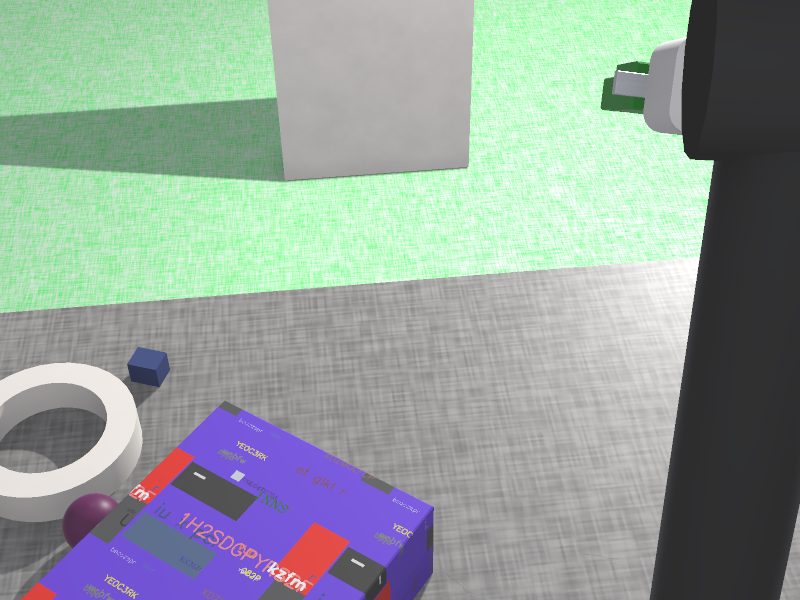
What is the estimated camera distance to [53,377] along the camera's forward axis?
0.766 metres

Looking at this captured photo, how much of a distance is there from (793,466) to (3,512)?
20.31 inches

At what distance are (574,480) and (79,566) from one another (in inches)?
11.93

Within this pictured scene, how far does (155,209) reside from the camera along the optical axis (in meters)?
2.077

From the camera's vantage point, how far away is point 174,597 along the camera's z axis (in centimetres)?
59.4

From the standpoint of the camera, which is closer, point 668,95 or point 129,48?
point 668,95

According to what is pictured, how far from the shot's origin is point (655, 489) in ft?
2.367

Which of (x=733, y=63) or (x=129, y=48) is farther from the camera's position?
(x=129, y=48)

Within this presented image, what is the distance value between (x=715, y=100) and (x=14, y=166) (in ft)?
6.767

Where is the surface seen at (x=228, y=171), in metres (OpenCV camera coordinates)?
(-0.319, -0.239, 2.159)

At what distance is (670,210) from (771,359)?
5.836ft

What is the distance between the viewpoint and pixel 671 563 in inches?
14.72

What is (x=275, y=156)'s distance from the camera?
219.3cm

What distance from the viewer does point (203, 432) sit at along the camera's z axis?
67.6 cm

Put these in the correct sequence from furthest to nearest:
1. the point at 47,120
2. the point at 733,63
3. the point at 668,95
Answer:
the point at 47,120, the point at 668,95, the point at 733,63

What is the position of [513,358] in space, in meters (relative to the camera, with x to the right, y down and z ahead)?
(0.079, 0.041, 0.807)

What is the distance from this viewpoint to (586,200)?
2081 mm
